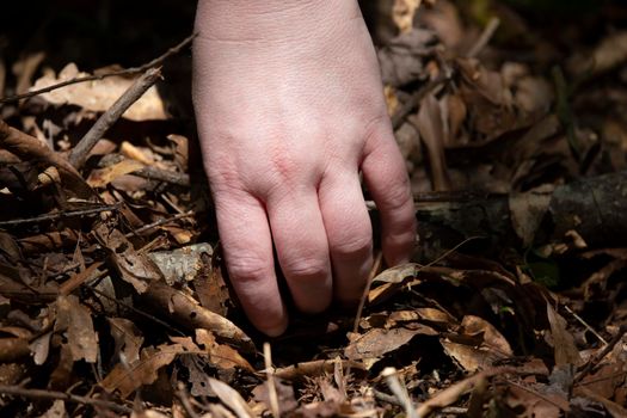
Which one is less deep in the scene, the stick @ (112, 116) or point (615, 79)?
The stick @ (112, 116).

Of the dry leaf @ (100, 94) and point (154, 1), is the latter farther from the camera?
Yes.

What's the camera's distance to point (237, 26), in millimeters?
409 mm.

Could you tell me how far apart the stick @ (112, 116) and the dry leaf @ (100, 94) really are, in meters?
0.056 m.

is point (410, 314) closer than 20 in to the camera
Yes.

